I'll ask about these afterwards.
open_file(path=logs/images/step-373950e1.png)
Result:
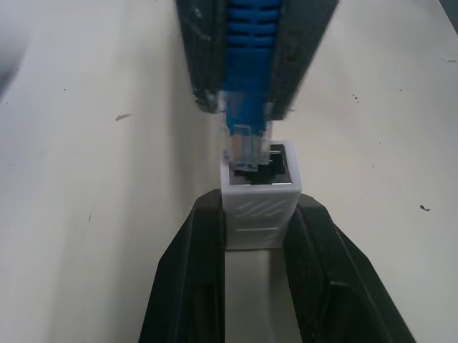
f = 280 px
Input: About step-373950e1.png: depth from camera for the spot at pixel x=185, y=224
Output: Roughly 0.073 metres.
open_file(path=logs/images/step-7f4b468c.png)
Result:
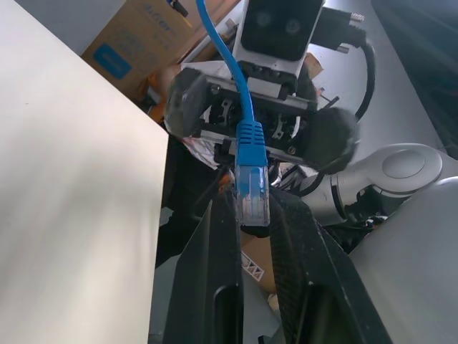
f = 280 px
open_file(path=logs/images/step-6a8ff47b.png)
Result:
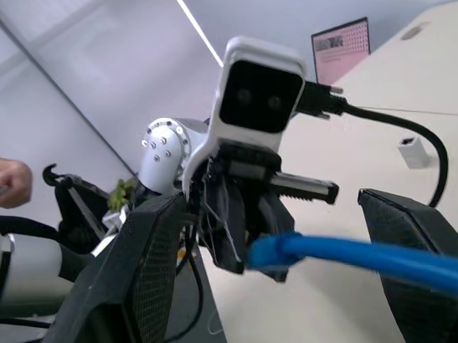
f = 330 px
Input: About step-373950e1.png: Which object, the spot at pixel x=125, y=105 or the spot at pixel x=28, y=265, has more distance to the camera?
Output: The spot at pixel x=125, y=105.
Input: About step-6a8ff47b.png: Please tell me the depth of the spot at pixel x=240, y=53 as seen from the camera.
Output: Roughly 0.164 metres.
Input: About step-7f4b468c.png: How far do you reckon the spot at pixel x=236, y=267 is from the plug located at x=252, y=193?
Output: Roughly 0.038 metres.
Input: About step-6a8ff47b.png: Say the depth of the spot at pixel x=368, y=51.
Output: Roughly 0.850 metres.
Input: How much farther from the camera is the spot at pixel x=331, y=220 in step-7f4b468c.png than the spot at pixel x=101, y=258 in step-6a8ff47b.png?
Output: 0.250 metres.
